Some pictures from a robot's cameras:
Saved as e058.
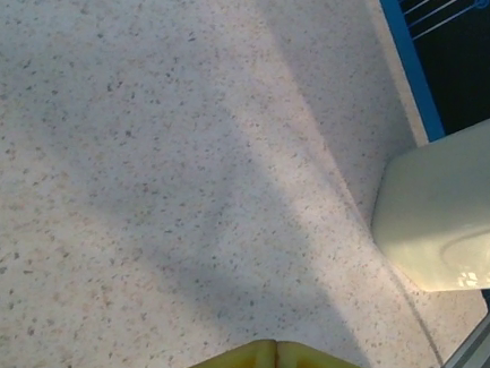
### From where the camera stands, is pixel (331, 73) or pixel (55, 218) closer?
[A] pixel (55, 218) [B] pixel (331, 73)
[A]

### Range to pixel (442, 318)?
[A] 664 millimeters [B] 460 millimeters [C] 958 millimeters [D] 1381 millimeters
[B]

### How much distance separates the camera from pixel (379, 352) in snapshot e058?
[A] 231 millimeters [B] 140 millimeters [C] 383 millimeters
[C]

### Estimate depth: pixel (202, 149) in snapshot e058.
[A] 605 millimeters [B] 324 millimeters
[B]

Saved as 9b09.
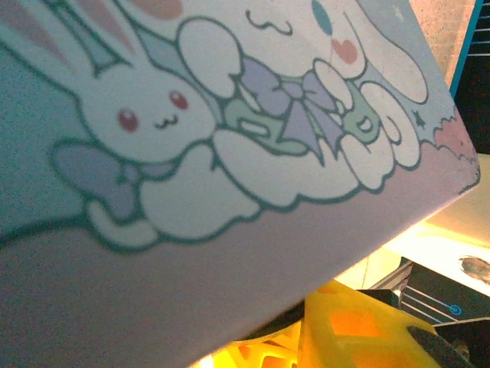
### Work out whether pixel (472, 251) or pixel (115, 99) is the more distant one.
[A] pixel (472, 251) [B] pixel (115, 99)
[A]

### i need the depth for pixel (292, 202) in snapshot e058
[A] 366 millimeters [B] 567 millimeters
[A]

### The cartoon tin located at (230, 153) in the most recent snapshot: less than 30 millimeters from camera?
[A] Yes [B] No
[B]

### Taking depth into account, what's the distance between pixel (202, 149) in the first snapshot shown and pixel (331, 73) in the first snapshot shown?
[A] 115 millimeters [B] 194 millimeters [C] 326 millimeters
[B]

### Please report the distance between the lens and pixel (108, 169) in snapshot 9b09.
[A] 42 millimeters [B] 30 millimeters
[A]

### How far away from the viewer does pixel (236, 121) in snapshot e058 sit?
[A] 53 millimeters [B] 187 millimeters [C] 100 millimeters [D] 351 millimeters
[D]

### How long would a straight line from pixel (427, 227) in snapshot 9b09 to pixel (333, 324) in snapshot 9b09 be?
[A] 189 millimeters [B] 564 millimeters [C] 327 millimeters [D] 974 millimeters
[C]

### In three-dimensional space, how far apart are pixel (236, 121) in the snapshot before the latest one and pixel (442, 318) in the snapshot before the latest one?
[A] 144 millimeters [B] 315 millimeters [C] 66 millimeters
[B]

